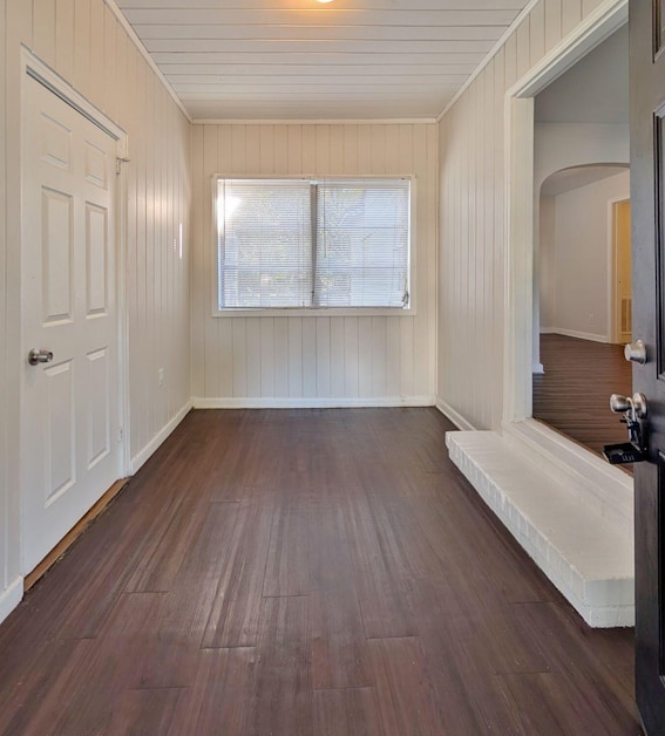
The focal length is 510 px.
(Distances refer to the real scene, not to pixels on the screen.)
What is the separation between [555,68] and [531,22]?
43cm

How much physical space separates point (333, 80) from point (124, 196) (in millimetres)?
1931

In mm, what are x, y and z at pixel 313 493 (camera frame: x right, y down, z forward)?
(-108, 713, 2858)

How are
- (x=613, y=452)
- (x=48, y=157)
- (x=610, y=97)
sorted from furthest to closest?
(x=610, y=97) > (x=48, y=157) > (x=613, y=452)

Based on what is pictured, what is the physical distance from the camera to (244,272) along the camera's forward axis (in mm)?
4876

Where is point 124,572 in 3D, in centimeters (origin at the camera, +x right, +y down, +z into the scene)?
(-84, 82, 202)

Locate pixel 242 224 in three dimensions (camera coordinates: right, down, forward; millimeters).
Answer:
(-871, -1379, 4841)

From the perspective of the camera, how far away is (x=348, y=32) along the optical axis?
3.12m

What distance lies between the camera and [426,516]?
8.43ft

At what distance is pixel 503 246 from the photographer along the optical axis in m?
3.23

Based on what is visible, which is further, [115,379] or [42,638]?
[115,379]

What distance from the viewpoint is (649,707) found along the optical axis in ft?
4.04

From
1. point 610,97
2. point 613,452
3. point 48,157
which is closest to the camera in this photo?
point 613,452

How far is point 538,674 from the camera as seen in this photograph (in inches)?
58.7

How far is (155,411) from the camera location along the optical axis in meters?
3.67

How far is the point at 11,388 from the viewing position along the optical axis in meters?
1.76

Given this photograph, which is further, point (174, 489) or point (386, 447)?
point (386, 447)

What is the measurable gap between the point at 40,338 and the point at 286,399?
311 cm

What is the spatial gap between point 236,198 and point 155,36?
1.76 m

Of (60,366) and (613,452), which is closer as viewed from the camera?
(613,452)

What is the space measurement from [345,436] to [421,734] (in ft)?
9.14

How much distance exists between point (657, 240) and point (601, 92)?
4064mm

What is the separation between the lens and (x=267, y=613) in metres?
1.76
